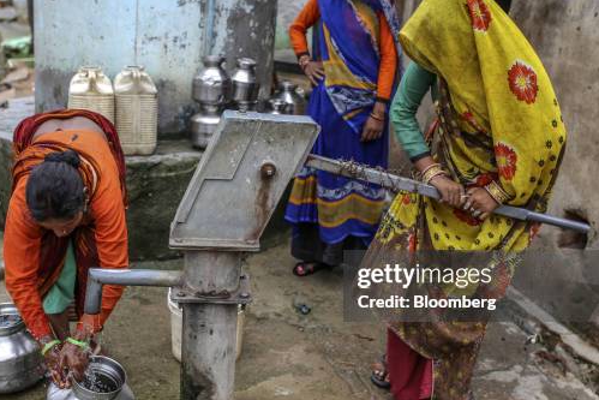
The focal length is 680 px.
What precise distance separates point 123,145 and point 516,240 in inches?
95.7

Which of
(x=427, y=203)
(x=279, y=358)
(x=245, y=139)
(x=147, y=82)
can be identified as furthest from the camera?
(x=147, y=82)

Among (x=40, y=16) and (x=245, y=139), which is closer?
(x=245, y=139)

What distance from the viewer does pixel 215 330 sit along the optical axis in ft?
8.15

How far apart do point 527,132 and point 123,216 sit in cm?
152

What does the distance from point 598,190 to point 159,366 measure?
2.32 metres

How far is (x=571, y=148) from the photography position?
142 inches

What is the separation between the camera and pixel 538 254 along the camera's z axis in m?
3.93

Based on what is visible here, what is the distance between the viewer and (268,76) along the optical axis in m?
4.96

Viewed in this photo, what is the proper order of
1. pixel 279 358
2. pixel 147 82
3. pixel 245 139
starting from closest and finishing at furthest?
pixel 245 139 → pixel 279 358 → pixel 147 82

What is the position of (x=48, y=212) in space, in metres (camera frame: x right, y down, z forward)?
(-0.84, 0.04, 2.26)

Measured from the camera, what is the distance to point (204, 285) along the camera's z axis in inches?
94.4

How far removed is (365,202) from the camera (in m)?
4.16

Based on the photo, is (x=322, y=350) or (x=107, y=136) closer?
(x=107, y=136)

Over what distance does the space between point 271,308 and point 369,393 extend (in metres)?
0.95

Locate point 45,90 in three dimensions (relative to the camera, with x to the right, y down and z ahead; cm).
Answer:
(-164, -70, 437)

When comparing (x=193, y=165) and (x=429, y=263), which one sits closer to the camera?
(x=429, y=263)

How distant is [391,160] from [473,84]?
3.49 metres

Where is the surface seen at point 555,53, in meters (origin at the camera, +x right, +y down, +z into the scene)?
(1.36, -0.78, 3.71)

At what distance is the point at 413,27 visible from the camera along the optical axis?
250cm

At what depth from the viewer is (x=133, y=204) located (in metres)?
4.19

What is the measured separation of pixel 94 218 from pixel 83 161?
0.71 feet

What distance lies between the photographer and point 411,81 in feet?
8.96
